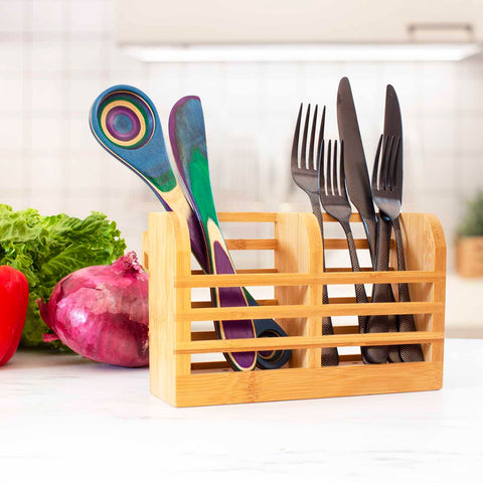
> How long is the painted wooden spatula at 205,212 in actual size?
21.3 centimetres
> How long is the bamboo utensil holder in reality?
22.2 centimetres
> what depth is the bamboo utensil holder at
80.5 centimetres
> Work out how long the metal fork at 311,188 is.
21.3 centimetres
